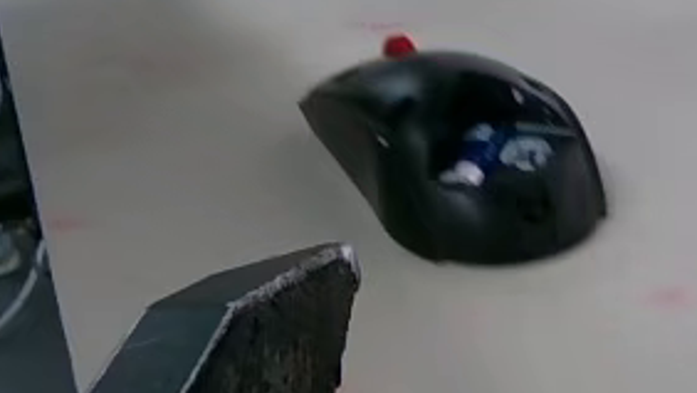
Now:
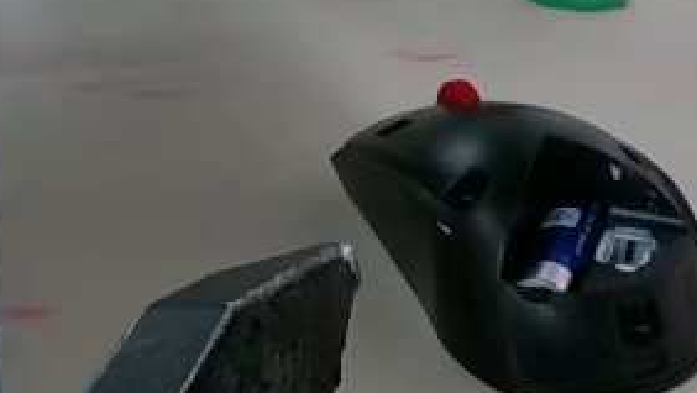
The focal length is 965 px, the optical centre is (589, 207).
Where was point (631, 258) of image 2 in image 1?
[531, 160]
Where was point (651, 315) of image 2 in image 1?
[544, 200]
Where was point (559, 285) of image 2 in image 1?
[473, 180]
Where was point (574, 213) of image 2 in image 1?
[487, 130]
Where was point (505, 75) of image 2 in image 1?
[448, 36]
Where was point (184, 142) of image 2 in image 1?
[175, 98]
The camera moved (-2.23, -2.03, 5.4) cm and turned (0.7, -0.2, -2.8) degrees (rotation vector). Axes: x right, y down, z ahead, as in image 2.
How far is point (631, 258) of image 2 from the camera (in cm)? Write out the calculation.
Match in image 1: (531, 160)
Lens distortion: small
Without the rotation = (531, 160) rotated by (-0.7, 0.2, 2.8) degrees = (536, 169)
Parallax in x = 536 - 631 = -95 px
Pixels from centre = 536 - 589 = -53 px
Depth = (focal length · move right - pixels from centre · move ahead) / parallax = (965 · (-2.23) - (-53) · 5.4) / (-95) = (-2151.95 - (-286.2)) / (-95) = -1865.75 / (-95) = 19.6 cm
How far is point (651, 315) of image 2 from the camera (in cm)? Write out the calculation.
Match in image 1: (544, 200)
Lens distortion: small
Without the rotation = (544, 200) rotated by (-0.7, 0.2, 2.8) degrees = (547, 210)
Parallax in y = 210 - 315 = -105 px
Pixels from centre = 210 - 207 = 3 px
Depth = (focal length · move down - pixels from centre · move ahead) / parallax = (965 · (-2.03) - 3 · 5.4) / (-105) = (-1958.95 - 16.2) / (-105) = -1975.15 / (-105) = 18.8 cm
